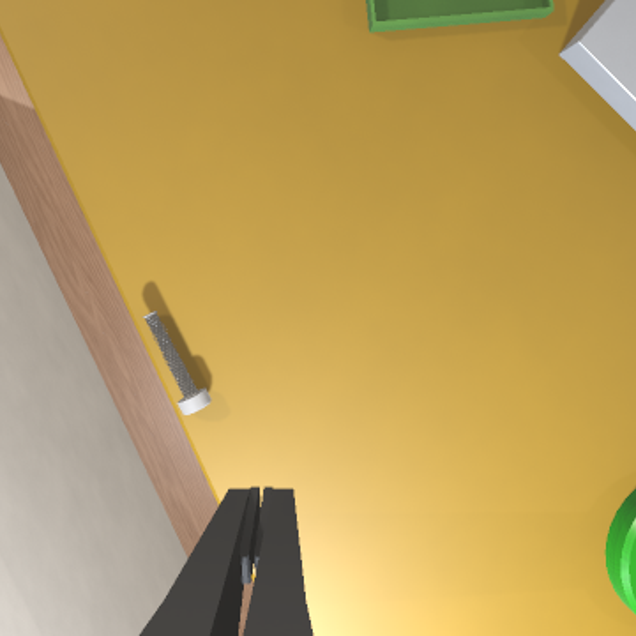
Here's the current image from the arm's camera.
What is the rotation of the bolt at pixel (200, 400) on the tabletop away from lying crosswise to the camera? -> around 65 degrees
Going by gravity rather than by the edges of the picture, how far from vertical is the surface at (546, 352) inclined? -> around 90 degrees
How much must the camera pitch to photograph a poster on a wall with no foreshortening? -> around 83 degrees
